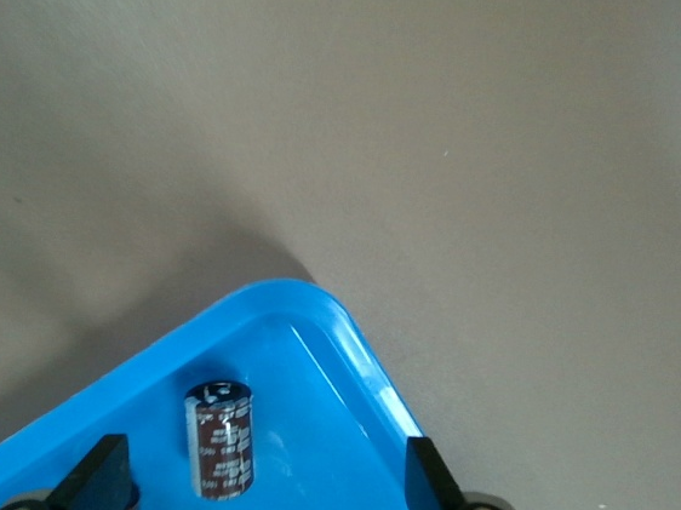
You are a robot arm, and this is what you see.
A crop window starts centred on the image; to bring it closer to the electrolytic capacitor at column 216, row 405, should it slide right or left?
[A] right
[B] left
B
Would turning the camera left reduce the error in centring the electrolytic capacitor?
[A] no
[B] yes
B
